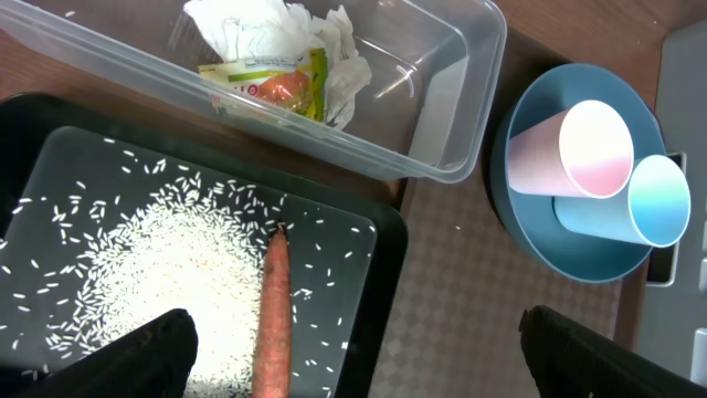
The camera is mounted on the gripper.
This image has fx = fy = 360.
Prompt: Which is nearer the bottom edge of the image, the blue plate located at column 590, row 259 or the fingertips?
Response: The fingertips.

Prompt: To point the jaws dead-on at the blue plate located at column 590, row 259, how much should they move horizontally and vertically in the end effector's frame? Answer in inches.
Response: 8.9 in right, 5.2 in down.

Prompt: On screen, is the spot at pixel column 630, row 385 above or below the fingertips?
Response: Below.

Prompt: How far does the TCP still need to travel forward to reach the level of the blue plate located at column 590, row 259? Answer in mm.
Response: 214 mm.

